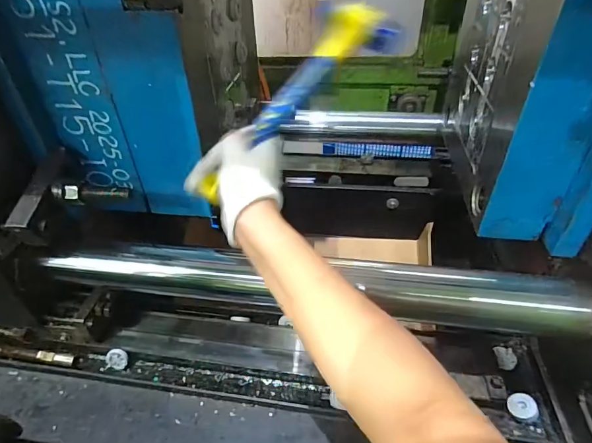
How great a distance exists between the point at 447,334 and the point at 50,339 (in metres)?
0.54

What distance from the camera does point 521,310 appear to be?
0.40m

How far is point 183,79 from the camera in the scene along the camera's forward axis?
1.282 ft

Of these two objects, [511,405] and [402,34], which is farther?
[402,34]

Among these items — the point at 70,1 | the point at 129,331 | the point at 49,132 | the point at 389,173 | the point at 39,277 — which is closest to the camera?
the point at 70,1

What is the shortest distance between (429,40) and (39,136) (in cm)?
89.1

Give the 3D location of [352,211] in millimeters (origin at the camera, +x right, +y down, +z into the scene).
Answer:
(127, -24, 870)

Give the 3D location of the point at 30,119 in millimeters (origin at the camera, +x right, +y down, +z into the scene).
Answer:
(-302, -116, 419)

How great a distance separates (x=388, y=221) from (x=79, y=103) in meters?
0.65

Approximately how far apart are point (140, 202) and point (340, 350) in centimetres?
33.3

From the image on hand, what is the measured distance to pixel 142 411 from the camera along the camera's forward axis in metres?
0.47

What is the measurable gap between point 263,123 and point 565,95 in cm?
28.2

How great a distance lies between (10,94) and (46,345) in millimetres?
340

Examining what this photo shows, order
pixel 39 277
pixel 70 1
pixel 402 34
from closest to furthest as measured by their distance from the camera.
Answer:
1. pixel 70 1
2. pixel 39 277
3. pixel 402 34

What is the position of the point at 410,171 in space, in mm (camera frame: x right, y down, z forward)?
(256, -114, 863)

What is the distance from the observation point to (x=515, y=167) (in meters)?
0.41

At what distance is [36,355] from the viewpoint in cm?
50.7

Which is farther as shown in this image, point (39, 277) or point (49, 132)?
point (39, 277)

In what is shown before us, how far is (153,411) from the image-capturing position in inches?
18.30

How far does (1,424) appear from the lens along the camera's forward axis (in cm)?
36.3

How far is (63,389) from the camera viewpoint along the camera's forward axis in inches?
19.16

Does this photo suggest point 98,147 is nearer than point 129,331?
Yes

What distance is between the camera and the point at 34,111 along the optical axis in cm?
41.8
